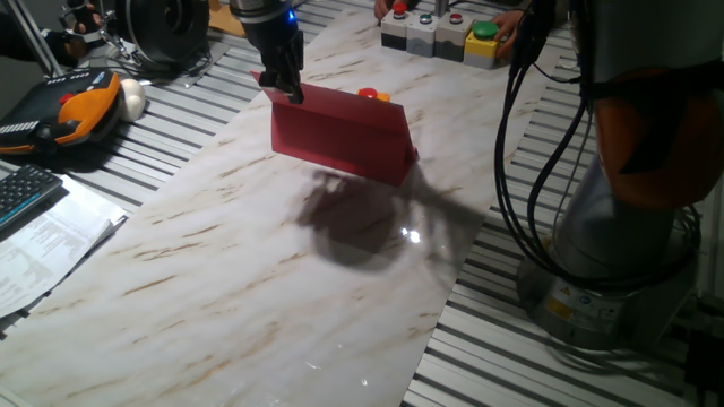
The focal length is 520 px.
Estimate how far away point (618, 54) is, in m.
0.484
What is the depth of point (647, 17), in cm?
45.8
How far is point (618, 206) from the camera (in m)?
0.562
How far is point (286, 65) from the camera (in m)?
0.772
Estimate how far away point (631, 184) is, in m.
0.521
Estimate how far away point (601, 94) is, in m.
0.509
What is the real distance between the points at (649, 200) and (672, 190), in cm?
2.4
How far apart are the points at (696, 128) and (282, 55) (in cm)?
53.0
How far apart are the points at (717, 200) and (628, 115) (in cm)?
13.3
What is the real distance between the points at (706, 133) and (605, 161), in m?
0.089
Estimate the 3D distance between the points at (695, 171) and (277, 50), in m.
0.541
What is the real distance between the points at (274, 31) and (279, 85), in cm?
8.2
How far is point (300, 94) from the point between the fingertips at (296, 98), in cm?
1.0
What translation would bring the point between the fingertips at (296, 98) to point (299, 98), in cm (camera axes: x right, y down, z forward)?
0.6, 0.4, -1.8
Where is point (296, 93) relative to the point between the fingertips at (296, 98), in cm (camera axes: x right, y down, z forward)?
0.3, -0.4, -2.7
